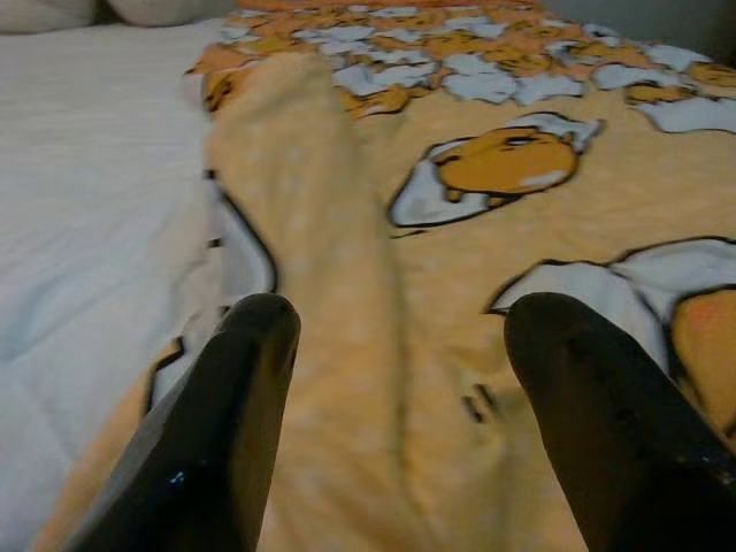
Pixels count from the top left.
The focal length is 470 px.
Q1. Estimate how far from the lens the point at (44, 222) is. Report lengths in inches.
A1. about 14 inches

Q2. Which of the point at (266, 28) and the point at (530, 362) is at the greater distance from the camera?
A2. the point at (266, 28)

Q3. Which is at less depth: the point at (522, 36) or the point at (478, 283)?
A3. the point at (478, 283)

Q4. Tell me how far into the scene the point at (630, 45) sits, measured from the camera. Report lengths in inches.
A4. about 30 inches

Q5. Compute the norm of the vector from the point at (522, 36) to the point at (44, 222). Report lengths in inches.
A5. about 32 inches

Q6. What distance separates the point at (182, 304) from the camera in inches?
A6. about 11 inches

